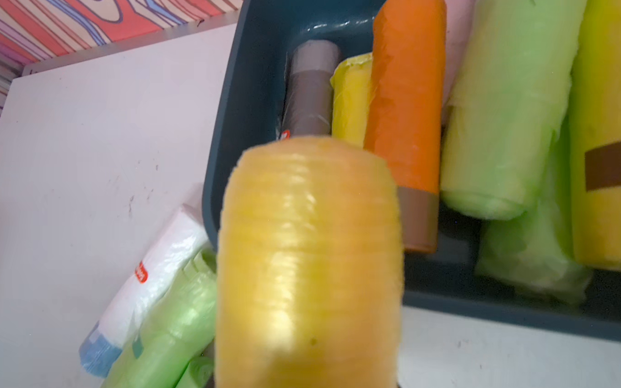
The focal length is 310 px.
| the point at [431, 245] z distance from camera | 175 millimeters. |
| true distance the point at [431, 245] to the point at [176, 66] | 350 millimeters. |
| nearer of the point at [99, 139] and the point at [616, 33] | The point at [616, 33]. |
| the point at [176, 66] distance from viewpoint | 371 millimeters. |
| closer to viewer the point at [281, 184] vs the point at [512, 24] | The point at [281, 184]. |
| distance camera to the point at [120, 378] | 227 millimeters. |
